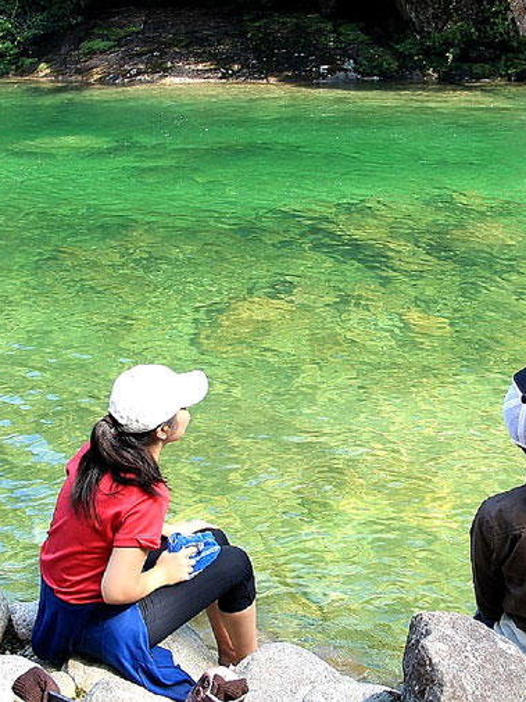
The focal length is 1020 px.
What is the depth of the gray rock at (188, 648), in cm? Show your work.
Edges: (174, 632), (209, 670)
Actual size ≈ 19.0 cm
Apparent size = √((209 − 174)² + (670 − 632)²) = 52 px
Distance from the camera = focal length × actual size ÷ apparent size = 1020 × 19.0 ÷ 52 = 372.7 cm
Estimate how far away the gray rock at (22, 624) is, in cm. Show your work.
Edges: (23, 602), (23, 642)
Actual size ≈ 14.6 cm
Apparent size = 642 − 602 = 40 px
Distance from the camera = focal length × actual size ÷ apparent size = 1020 × 14.6 ÷ 40 = 372.3 cm
